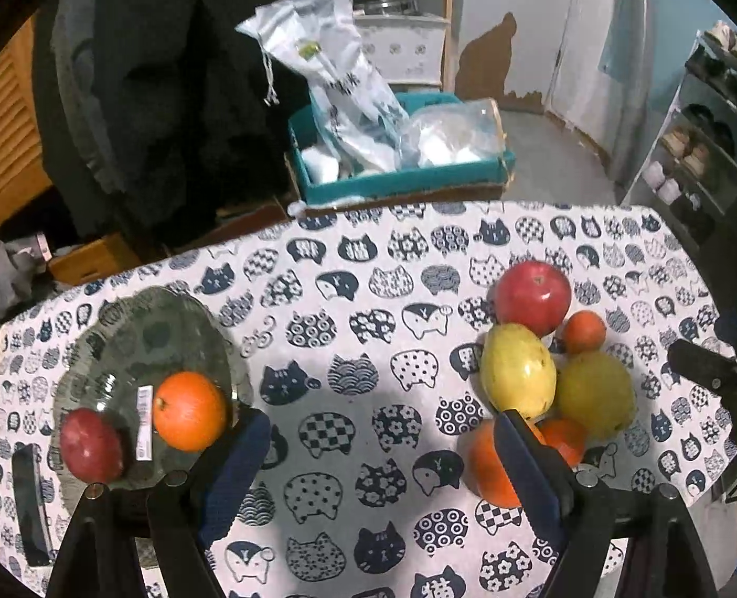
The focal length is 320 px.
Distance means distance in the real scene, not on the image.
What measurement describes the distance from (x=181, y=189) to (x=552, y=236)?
0.568 meters

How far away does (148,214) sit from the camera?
0.439m

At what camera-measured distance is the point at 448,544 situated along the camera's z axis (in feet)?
0.577

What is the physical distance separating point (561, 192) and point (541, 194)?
0.111m

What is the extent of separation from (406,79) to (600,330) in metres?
0.630

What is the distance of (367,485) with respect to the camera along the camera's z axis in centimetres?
19.4

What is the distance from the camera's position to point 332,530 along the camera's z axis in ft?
0.575

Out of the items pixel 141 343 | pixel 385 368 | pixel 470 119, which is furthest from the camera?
pixel 470 119

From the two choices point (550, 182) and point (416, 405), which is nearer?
point (416, 405)

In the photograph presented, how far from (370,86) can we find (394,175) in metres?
0.225

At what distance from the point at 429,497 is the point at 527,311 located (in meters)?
0.169

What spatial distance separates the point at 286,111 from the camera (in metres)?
0.496

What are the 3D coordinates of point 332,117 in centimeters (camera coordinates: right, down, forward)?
(-5.7, -28.5, 44.4)

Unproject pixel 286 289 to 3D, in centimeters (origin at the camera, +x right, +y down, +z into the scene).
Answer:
(-7.3, -0.9, 27.9)

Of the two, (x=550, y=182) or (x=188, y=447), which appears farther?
(x=550, y=182)

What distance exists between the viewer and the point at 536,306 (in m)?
0.243

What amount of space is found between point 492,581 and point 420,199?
1.589ft

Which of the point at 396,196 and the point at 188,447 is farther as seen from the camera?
the point at 396,196

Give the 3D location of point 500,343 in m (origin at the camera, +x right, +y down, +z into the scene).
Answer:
(0.098, 0.032, 0.224)

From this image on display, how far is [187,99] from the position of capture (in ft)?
1.274

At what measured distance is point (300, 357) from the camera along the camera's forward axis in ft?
0.813

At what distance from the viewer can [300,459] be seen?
204 mm

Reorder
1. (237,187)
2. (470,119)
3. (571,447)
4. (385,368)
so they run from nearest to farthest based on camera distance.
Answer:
(571,447) < (385,368) < (470,119) < (237,187)
